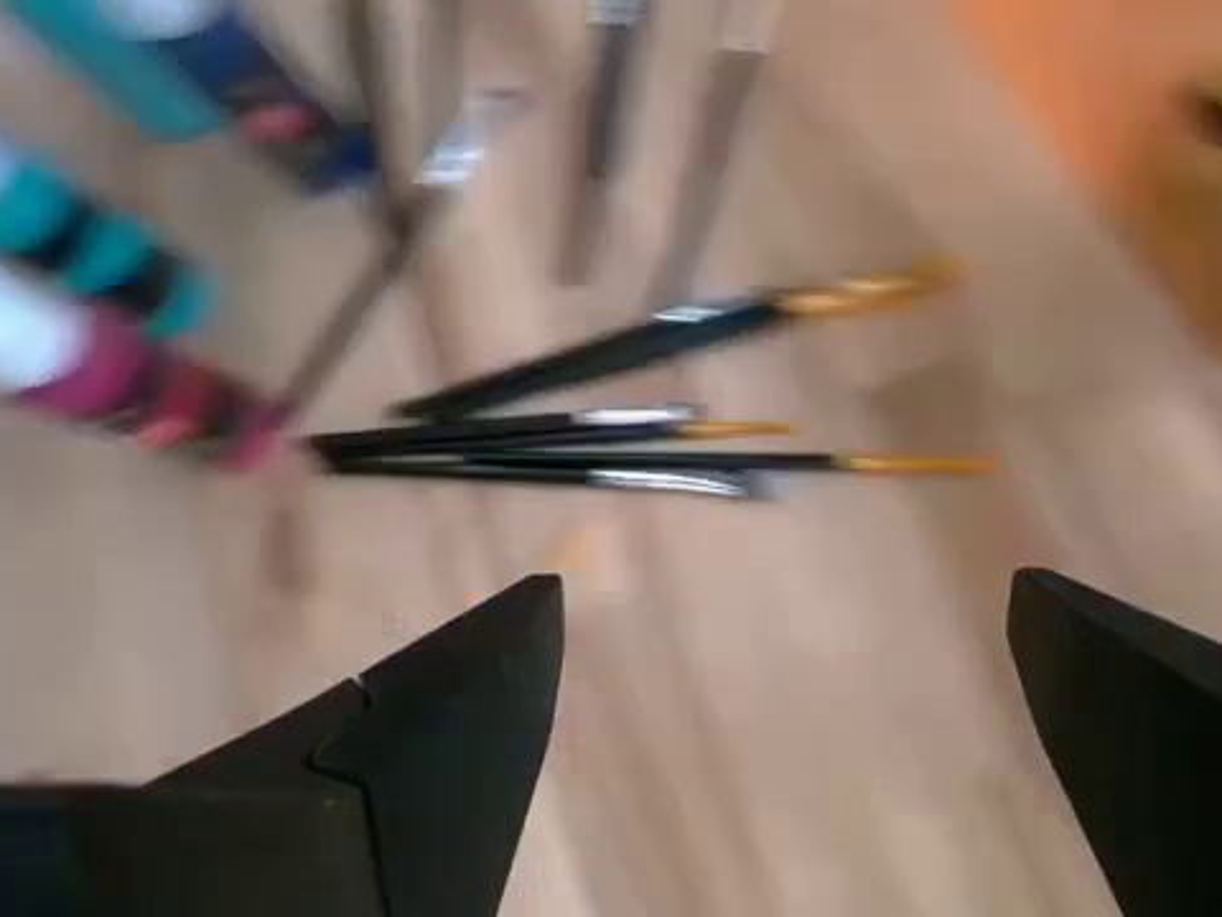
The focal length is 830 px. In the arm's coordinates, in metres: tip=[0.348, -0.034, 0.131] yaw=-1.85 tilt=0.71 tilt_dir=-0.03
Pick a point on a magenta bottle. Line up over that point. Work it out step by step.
Magenta bottle: at (36, 347)
Where the gripper would land: (862, 676)
Gap right in the picture ≈ -0.200 m
Gap up in the picture ≈ 0.077 m
Picture right, in the arm's axes = (cos(yaw), sin(yaw)) = (cos(-1.85), sin(-1.85)) = (-0.276, -0.961)
Picture up, in the arm's axes = (-sin(yaw), cos(yaw)) = (0.961, -0.276)
Move = gap right × picture right + gap up × picture up = -0.200 × (-0.276, -0.961) + 0.077 × (0.961, -0.276) = (0.129, 0.171) m
Target = tip + move = (0.348, -0.034) + (0.129, 0.171) = (0.477, 0.137) m
Length of the move = √(0.129² + 0.171²) = 0.214 m
Lined up to begin with (within 0.02 m)? 0.214 ≥ 0.02, so no
